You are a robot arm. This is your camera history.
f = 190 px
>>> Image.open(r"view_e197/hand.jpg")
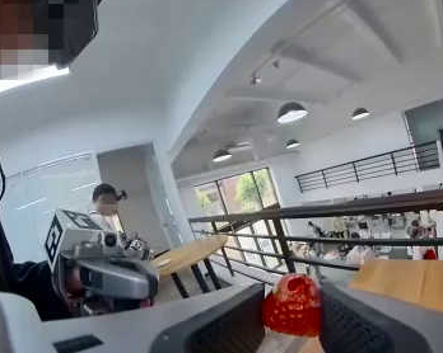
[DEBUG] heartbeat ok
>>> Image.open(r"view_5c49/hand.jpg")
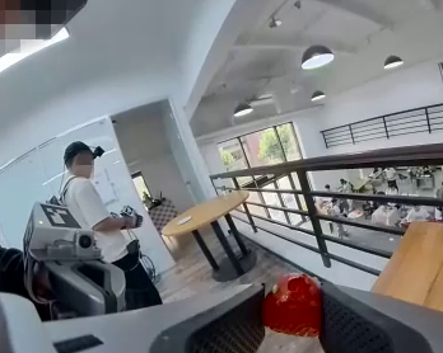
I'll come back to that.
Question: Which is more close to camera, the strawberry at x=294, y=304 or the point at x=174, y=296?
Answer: the strawberry at x=294, y=304

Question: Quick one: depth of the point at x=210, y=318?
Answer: about 7.2 cm

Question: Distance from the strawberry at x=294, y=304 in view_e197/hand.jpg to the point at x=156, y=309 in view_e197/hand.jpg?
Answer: about 7.2 cm

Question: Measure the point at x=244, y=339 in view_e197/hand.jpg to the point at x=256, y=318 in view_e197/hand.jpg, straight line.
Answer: about 1.4 cm

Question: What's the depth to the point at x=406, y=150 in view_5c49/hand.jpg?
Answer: about 44.4 cm

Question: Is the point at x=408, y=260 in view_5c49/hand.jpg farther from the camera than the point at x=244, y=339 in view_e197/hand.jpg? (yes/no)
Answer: yes

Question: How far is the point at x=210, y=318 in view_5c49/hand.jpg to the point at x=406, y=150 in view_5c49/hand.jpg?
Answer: about 72.4 cm

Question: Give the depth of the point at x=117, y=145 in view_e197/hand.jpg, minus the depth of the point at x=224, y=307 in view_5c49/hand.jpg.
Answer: 261.1 cm

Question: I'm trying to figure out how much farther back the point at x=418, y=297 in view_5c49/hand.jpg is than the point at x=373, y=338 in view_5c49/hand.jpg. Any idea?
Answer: about 17.8 cm

